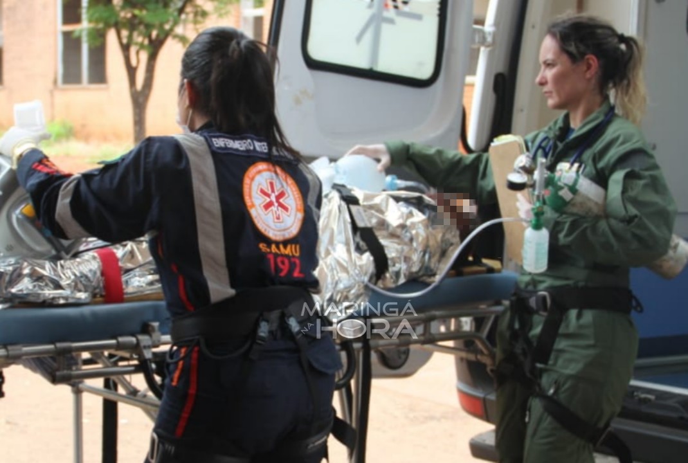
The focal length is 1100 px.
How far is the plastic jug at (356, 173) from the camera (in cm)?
339.1
